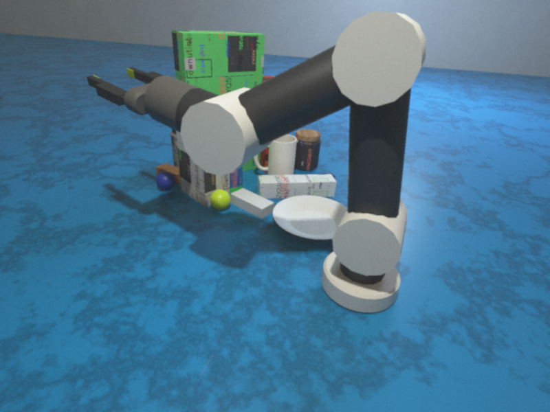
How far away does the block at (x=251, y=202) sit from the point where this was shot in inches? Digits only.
27.6

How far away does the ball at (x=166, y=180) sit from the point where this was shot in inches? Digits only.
29.5

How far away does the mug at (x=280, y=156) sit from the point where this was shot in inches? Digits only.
31.3

